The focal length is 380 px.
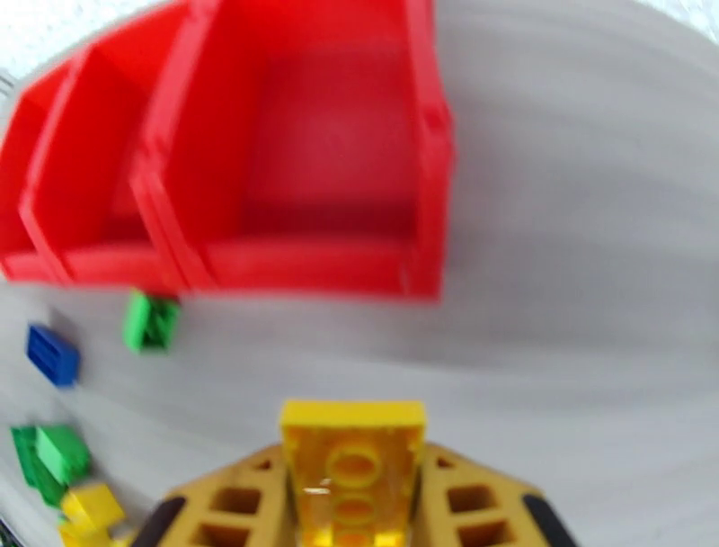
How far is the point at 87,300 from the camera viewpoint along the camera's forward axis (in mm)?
229

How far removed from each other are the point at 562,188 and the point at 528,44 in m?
0.113

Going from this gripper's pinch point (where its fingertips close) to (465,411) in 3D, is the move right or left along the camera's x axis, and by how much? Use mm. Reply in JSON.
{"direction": "right", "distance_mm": 52}

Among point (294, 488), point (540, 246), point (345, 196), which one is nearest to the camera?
point (294, 488)

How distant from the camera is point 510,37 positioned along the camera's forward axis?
202 millimetres

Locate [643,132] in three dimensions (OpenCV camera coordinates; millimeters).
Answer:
(192, -95, 175)

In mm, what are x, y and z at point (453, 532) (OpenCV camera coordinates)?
(17, 46, 53)

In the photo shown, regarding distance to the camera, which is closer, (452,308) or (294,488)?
(294,488)

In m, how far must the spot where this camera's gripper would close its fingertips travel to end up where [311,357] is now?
0.105

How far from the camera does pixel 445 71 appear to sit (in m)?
0.205

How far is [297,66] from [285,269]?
15.2 centimetres

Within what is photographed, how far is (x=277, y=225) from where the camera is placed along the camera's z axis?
20.4 centimetres

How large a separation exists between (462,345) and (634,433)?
122mm

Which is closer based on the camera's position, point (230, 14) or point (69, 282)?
point (230, 14)

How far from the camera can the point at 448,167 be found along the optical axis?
0.118 meters

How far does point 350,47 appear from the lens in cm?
21.5

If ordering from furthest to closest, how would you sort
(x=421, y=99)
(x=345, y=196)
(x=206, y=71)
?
(x=345, y=196) → (x=206, y=71) → (x=421, y=99)

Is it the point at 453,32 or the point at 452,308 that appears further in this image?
the point at 453,32

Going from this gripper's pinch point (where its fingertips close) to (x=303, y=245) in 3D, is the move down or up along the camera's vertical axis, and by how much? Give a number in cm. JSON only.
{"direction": "up", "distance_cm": 6.1}

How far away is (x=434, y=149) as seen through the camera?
0.380ft

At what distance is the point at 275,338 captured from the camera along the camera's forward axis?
0.197m

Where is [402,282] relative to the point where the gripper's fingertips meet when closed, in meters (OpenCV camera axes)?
(0.016, -0.046, 0.065)

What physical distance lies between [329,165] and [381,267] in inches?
3.25

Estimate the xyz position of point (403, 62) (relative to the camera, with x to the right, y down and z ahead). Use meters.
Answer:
(0.030, -0.135, 0.208)

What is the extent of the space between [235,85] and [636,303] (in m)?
0.258

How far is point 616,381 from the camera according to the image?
159 millimetres

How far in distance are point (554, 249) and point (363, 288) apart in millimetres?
105
